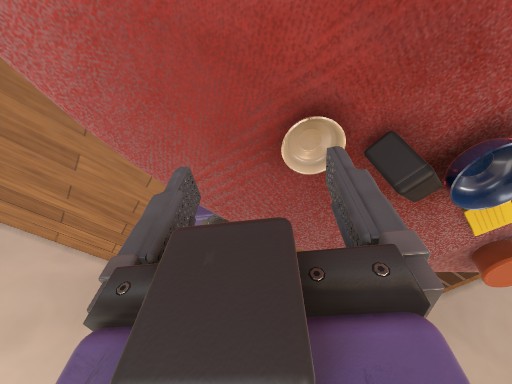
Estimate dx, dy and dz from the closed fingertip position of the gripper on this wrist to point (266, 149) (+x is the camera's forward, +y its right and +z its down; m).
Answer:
(0.204, 0.015, -0.055)

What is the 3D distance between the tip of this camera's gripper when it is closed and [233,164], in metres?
0.228

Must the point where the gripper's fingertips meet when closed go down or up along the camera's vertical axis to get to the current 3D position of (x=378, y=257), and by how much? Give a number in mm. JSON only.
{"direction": "down", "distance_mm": 32}

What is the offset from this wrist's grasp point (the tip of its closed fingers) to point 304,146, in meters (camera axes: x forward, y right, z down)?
(0.192, 0.073, -0.058)

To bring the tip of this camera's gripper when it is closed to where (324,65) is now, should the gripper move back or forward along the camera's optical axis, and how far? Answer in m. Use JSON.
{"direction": "forward", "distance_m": 0.130}

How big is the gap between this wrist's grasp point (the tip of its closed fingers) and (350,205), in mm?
72

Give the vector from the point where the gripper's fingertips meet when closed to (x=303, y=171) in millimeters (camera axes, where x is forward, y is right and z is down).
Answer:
(190, 71, -19)

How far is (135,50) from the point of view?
28.2 centimetres

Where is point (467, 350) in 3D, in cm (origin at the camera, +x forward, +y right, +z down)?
(173.0, 161.1, 120.8)

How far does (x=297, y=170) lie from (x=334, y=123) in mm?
84

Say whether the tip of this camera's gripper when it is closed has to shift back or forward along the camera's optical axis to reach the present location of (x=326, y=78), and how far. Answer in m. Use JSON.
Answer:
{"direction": "forward", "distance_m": 0.139}

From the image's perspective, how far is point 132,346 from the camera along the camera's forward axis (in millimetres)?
38

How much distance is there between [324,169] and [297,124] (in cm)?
8.5

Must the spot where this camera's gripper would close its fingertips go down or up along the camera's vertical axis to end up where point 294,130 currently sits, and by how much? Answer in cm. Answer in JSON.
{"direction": "up", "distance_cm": 7.7}

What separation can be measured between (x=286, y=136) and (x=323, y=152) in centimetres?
7.5

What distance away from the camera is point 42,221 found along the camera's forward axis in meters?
1.552

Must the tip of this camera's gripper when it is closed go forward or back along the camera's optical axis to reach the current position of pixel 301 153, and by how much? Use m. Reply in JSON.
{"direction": "forward", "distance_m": 0.196}

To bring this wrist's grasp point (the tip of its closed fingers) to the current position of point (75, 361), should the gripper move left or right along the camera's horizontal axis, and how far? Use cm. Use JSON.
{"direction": "left", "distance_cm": 4.7}

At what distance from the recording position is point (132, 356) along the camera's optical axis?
1.43 inches

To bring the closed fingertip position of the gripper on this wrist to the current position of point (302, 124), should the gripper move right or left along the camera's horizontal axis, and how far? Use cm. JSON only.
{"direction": "right", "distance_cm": 6.4}
